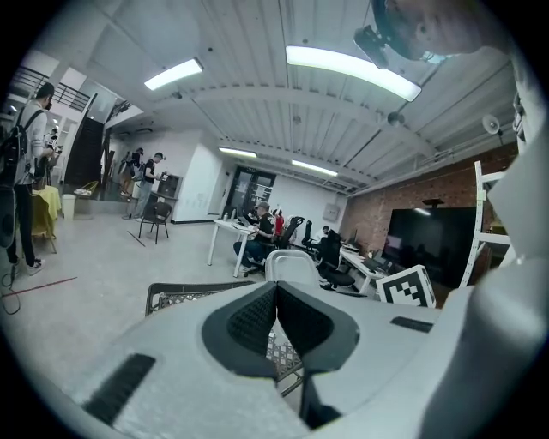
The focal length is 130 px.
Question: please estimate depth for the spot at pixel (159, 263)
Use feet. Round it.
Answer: Around 5 ft.

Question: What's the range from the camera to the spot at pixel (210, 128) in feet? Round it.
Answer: Depth: 10 ft.

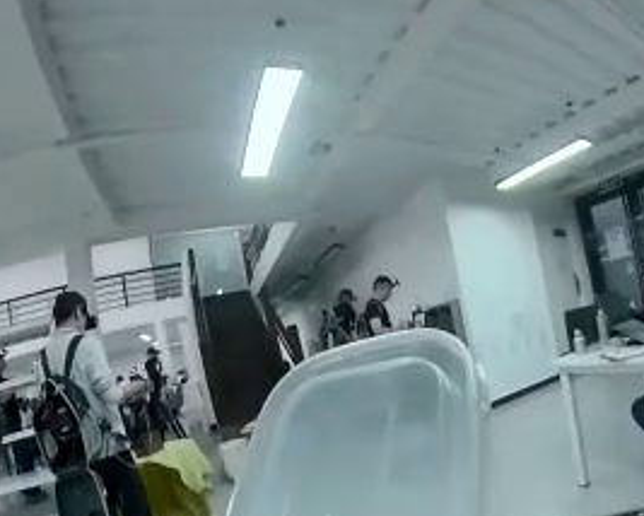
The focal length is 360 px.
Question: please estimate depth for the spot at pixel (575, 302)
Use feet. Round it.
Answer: Around 14 ft.

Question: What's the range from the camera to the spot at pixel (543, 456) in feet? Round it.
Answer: Depth: 6 ft.

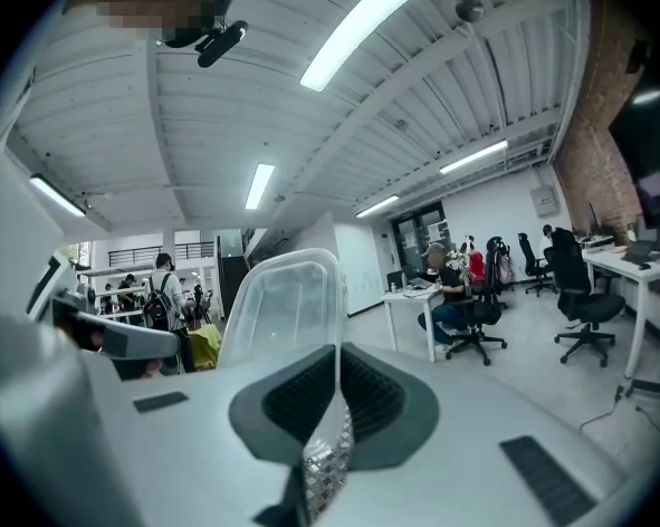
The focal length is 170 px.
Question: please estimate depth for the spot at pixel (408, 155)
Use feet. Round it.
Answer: Around 8 ft.

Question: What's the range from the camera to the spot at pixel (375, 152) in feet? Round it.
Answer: Depth: 7 ft.

